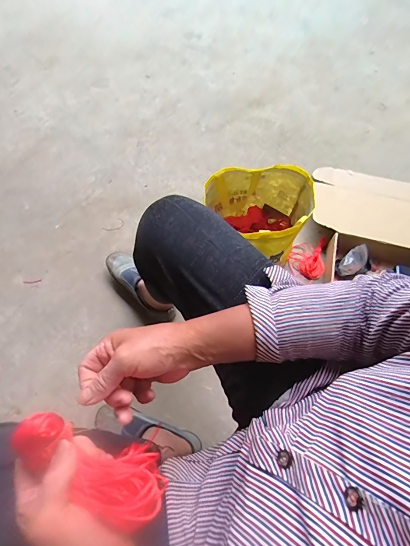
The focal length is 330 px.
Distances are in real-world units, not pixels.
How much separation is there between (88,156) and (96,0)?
889 mm

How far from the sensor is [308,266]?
906 mm

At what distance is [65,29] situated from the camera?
1366 millimetres

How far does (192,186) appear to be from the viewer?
1.100 metres

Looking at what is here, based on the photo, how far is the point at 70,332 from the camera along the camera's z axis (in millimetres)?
847

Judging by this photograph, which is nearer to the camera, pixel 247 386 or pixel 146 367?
pixel 146 367

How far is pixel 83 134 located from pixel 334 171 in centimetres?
88.5

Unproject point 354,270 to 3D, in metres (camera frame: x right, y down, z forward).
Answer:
(0.402, -0.008, 0.881)

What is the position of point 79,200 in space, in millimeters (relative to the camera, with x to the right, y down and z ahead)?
(-386, -225, 1009)

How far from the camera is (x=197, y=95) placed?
1340 mm

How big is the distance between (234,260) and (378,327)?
0.180m

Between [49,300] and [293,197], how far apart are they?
69.8cm

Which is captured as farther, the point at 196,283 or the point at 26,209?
the point at 26,209

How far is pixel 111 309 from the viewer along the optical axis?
873mm

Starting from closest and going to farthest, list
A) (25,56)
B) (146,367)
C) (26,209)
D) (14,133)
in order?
1. (146,367)
2. (26,209)
3. (14,133)
4. (25,56)

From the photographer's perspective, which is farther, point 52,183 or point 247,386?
point 52,183

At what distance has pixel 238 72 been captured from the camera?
1244 mm

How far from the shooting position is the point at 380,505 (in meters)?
0.219

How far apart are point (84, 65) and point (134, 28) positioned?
28.8cm

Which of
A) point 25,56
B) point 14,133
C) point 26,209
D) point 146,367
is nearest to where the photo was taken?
point 146,367

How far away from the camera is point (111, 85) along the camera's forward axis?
1243 millimetres

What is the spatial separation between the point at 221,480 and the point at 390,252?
0.768m

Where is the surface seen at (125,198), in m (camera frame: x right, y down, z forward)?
(-0.244, -0.229, 1.002)
